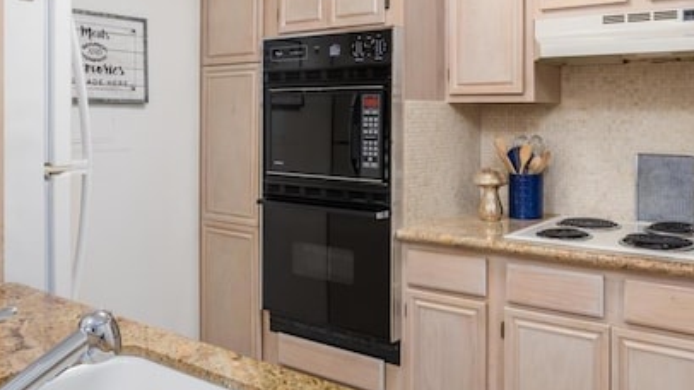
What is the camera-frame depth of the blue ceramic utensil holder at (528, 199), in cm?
284.0
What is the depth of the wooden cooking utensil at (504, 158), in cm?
290.5
